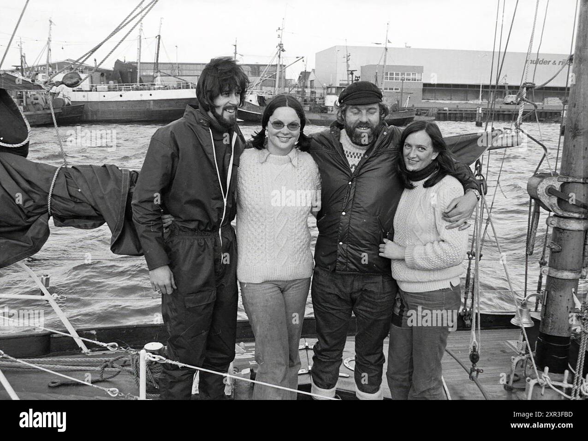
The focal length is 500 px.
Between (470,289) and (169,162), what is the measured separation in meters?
6.96

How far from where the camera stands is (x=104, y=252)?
436 inches

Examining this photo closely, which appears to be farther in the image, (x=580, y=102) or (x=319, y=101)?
(x=319, y=101)

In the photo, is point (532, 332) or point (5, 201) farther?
point (532, 332)

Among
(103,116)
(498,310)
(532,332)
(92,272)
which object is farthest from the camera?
(103,116)

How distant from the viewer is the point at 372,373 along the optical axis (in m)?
3.12

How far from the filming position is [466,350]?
4353 millimetres

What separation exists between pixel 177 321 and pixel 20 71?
38.3 meters

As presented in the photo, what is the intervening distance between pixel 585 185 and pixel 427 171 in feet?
4.23

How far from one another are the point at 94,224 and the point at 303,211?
53.1 inches

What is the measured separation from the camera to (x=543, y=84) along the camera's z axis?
424 centimetres

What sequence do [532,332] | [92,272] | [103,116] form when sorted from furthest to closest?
[103,116] > [92,272] > [532,332]

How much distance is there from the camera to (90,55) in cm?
581

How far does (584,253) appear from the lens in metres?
3.47

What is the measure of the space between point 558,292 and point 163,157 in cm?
285

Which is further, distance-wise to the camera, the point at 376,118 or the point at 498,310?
the point at 498,310

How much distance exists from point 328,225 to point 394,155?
23.3 inches

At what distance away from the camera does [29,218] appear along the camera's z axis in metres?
3.00

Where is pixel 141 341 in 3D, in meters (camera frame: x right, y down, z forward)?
(-1.42, 1.13, 4.62)

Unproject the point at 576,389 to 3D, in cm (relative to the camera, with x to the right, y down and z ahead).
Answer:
(187, 112, 329)

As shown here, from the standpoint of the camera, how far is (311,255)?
9.81 feet

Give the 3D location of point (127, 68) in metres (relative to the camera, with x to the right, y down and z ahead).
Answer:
(-15.65, -14.28, 46.88)
